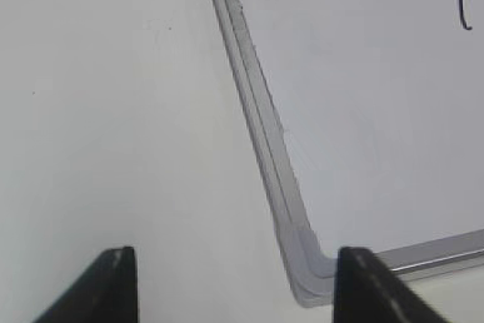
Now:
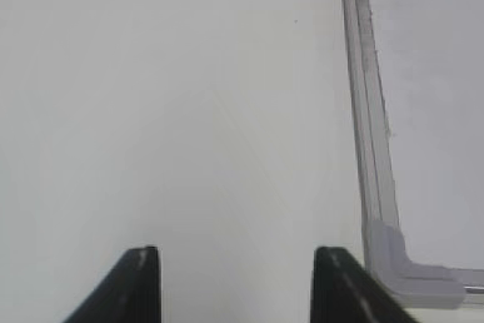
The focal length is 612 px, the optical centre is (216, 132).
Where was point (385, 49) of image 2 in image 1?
[262, 42]
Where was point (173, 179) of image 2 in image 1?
[76, 231]
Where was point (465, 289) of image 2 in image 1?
hidden
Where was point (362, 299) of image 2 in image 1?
on the gripper
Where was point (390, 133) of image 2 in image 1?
[283, 129]
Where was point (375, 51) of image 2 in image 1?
[253, 46]
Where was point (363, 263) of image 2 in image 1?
[282, 270]
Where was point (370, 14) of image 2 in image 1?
[241, 7]
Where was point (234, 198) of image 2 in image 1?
[143, 235]
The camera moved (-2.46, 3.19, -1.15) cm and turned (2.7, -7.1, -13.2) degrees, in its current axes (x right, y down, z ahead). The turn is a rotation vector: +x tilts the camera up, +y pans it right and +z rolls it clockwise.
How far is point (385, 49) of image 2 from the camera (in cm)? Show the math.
In image 1: (262, 42)
Lens distortion: small
With the camera's turn undone = (262, 42) rotated by (-2.7, 7.1, 13.2) degrees = (355, 91)
Disparity in y = 91 - 49 = 42 px
Pixels from centre = 91 - 132 = -41 px
Depth = (focal length * move down - pixels from centre * move ahead) / disparity = (612 * 3.19 - (-41) * (-1.15)) / 42 = (1952.28 - 47.15) / 42 = 1905.13 / 42 = 45.4 cm
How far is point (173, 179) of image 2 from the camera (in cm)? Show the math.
In image 1: (76, 231)
Lens distortion: small
With the camera's turn undone = (76, 231) rotated by (-2.7, 7.1, 13.2) degrees = (131, 232)
Disparity in y = 232 - 179 = 53 px
Pixels from centre = 232 - 132 = 100 px
Depth = (focal length * move down - pixels from centre * move ahead) / disparity = (612 * 3.19 - 100 * (-1.15)) / 53 = (1952.28 - (-115)) / 53 = 2067.28 / 53 = 39.0 cm
